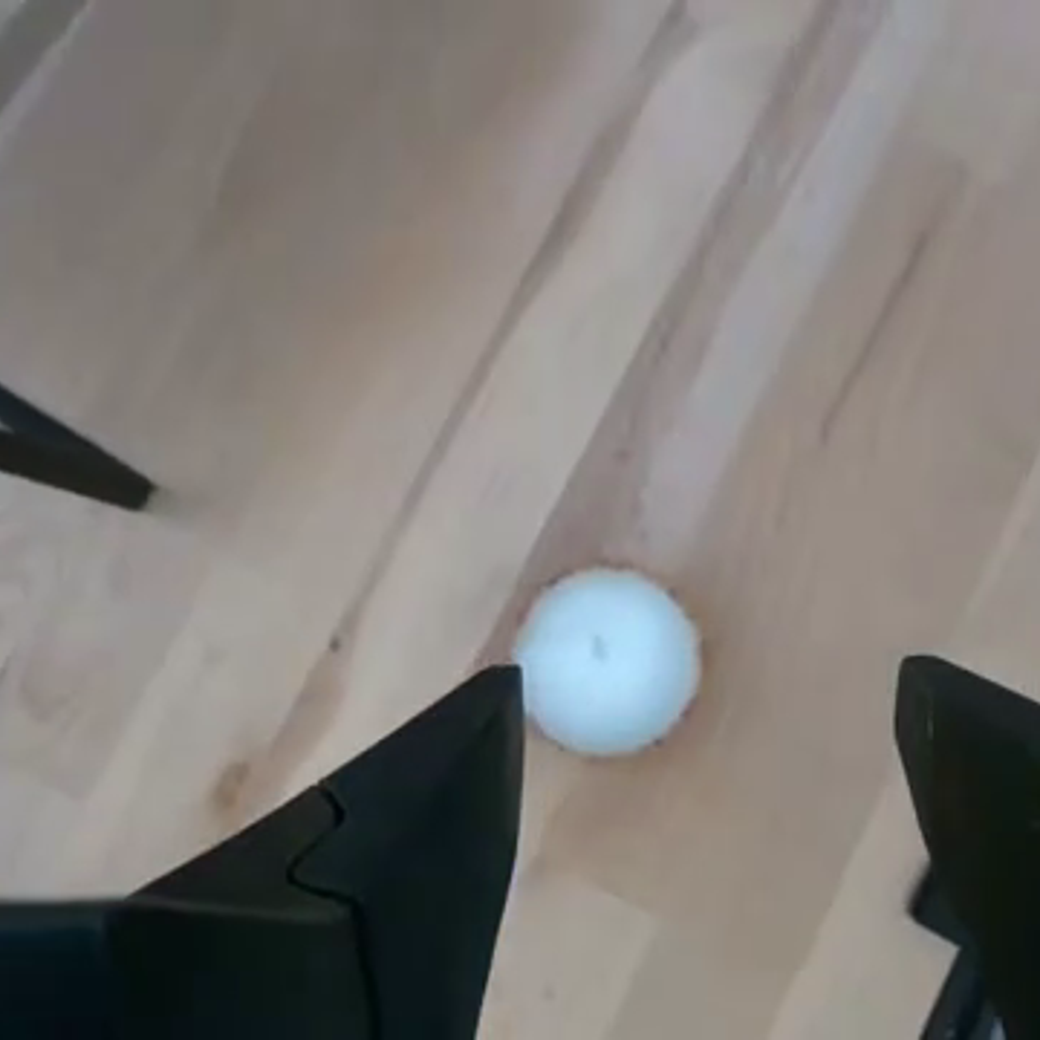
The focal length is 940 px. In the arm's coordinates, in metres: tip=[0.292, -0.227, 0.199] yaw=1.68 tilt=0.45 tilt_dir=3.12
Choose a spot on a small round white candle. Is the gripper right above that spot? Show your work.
Small round white candle: at (611, 663)
Going straight down, the gripper lands at: (617, 648)
Offset right in the image ≈ -0.003 m
Offset up in the image ≈ -0.005 m
Image right, in the arm's axes = (cos(yaw), sin(yaw)) = (cos(1.68), sin(1.68)) = (-0.109, 0.994)
Image up, in the arm's axes = (-sin(yaw), cos(yaw)) = (-0.994, -0.109)
Move = offset right × image right + offset up × image up = -0.003 × (-0.109, 0.994) + (-0.005) × (-0.994, -0.109) = (0.005, -0.002) m
New position = tip + move = (0.292, -0.227) + (0.005, -0.002) = (0.297, -0.229) m
Distance to move = √(0.005² + (-0.002)²) = 0.005 m
Lined up (within 0.02 m)? 0.005 < 0.02, so yes
